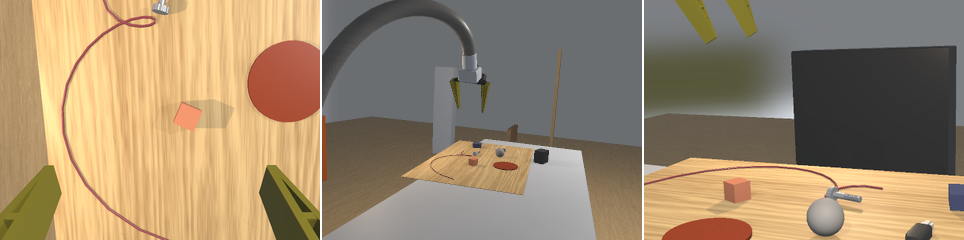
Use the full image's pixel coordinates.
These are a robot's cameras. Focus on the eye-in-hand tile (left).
<question>From where the camera sits, does the coaster at (289,81) lie nearer than point (297,210)?</question>
<answer>no</answer>
<question>what is distance between the coaster at (289,81) and the block at (187,116)</question>
<answer>127 mm</answer>
<question>Give the depth of point (116,34) relative to the camera.</question>
<answer>313 mm</answer>
<question>What's the distance between point (96,86) and point (297,210)?</question>
<answer>276 mm</answer>
<question>Give me the direct distance from point (170,21) to point (110,97).</question>
<answer>116 mm</answer>
